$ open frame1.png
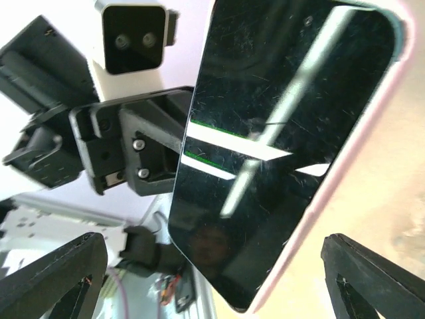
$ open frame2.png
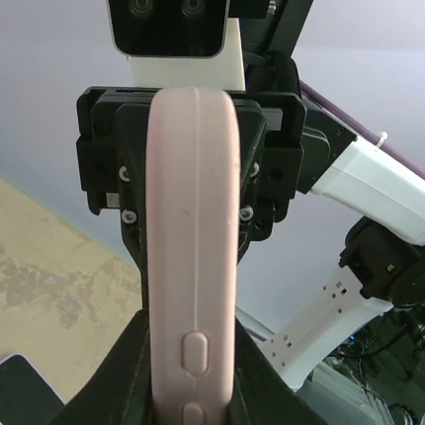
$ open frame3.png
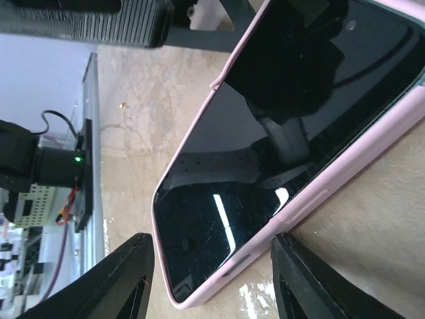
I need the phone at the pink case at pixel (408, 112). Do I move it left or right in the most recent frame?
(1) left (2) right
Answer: 2
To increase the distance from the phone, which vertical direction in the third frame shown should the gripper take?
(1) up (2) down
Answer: 2
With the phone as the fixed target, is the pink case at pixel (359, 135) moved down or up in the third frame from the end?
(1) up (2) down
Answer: 1
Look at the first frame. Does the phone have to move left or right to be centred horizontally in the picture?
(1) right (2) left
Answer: 2
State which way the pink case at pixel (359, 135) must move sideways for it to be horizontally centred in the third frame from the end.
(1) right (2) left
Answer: 2
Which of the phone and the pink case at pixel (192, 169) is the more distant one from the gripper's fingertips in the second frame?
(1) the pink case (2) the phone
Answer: 2
